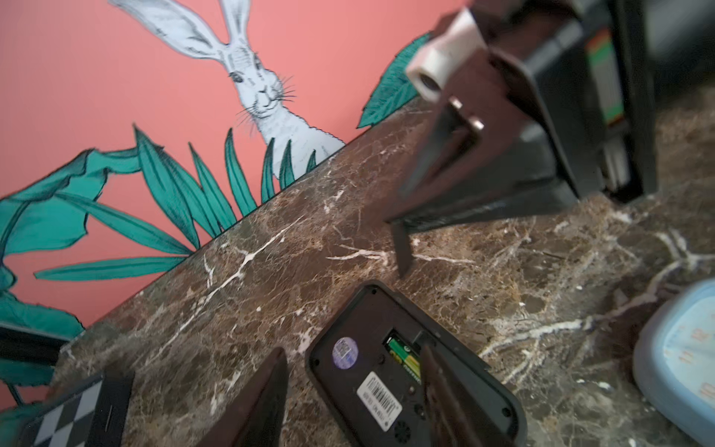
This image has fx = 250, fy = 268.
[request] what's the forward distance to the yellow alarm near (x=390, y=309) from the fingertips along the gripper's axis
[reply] That'd be 101 mm.
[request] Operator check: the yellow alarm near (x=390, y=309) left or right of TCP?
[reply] Confirmed: right.
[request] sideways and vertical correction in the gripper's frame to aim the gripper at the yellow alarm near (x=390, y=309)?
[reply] It's 35 mm to the right and 81 mm down in the gripper's frame.
